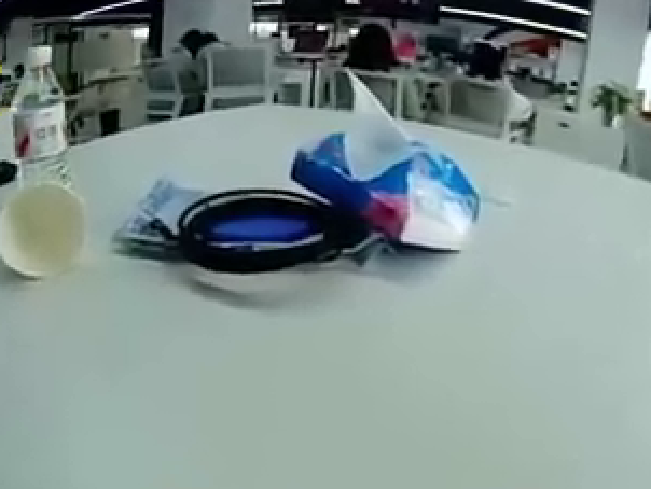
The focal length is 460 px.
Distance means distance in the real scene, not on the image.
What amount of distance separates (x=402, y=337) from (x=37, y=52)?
446 mm

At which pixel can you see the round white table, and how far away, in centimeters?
(593, 367), 24.4 centimeters

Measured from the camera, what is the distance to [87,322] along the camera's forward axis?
0.26 m

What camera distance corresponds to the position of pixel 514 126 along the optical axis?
2.90 metres

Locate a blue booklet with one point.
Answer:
(147, 225)

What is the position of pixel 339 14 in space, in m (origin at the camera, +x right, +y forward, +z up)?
(0.101, 3.758, 2.098)

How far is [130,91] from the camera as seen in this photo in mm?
4136

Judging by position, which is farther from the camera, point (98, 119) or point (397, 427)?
point (98, 119)

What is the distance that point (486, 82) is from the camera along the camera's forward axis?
106.68 inches

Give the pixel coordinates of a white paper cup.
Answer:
(39,231)

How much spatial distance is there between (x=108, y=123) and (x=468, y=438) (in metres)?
4.67

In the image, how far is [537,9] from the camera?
4969 mm

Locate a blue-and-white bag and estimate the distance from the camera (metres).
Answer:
[389,188], 0.331 metres

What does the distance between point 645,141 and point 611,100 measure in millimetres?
2140

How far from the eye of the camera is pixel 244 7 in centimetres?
529.7

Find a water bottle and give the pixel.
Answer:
(39,130)

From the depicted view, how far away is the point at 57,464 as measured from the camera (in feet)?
0.52

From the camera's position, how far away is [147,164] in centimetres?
61.1

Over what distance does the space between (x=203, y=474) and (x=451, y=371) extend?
142mm

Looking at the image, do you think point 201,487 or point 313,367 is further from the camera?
point 313,367

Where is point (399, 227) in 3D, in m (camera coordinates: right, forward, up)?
(0.052, 0.320, 0.013)

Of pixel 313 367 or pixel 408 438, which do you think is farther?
pixel 313 367

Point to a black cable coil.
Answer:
(259, 231)
